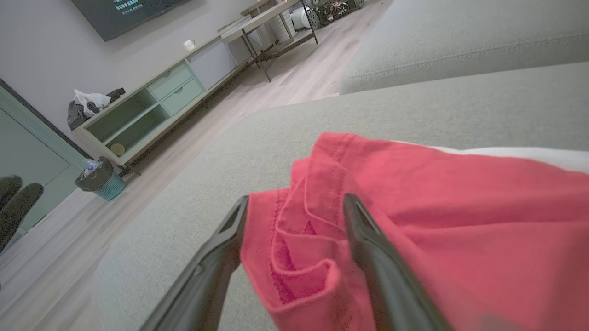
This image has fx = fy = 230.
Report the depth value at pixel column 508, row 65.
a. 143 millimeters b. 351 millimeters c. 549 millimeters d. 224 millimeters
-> b
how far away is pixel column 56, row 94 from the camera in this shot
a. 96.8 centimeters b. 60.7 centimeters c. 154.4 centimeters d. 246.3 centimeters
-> c
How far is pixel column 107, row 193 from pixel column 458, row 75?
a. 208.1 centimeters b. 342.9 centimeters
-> a
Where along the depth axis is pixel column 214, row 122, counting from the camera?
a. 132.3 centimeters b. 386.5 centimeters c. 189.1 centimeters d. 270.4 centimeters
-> c
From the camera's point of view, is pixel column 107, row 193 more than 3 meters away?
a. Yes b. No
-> b
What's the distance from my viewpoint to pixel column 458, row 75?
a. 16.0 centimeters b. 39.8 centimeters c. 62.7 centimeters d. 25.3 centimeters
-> b
